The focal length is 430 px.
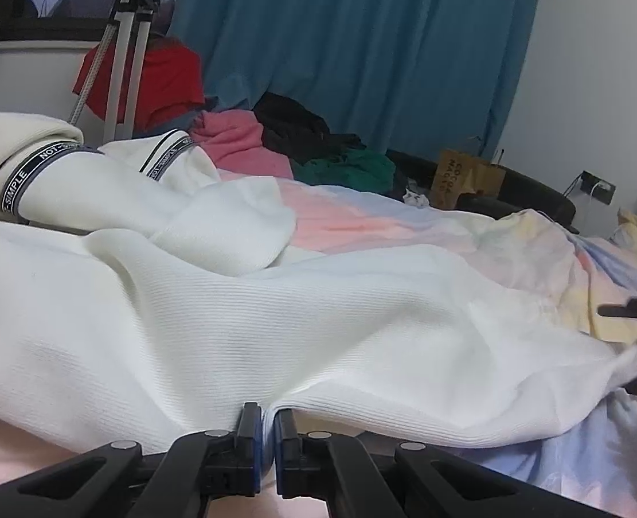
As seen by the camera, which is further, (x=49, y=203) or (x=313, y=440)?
(x=49, y=203)

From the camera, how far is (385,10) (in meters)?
1.625

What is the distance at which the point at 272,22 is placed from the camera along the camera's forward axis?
1.467 metres

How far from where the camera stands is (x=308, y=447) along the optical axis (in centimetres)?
10.1

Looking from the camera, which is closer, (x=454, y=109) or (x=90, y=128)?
(x=90, y=128)

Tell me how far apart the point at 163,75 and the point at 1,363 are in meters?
1.269

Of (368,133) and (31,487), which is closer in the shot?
(31,487)

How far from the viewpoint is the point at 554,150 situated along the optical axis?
76.19 inches

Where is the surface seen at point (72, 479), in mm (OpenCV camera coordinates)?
(-49, 44, 69)

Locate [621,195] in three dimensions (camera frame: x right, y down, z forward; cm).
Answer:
(137.0, -31.7, 158.3)

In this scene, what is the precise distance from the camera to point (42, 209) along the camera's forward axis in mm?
186

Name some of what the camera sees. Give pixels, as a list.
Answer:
- cream-white sweatshirt (126,315)
- red garment (148,76)

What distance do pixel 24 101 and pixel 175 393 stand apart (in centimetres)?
171.7

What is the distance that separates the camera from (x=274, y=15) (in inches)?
57.36

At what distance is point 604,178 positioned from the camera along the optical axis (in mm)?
1670

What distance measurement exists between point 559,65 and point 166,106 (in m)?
1.923

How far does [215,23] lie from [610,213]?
1810 mm

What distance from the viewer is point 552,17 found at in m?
1.817
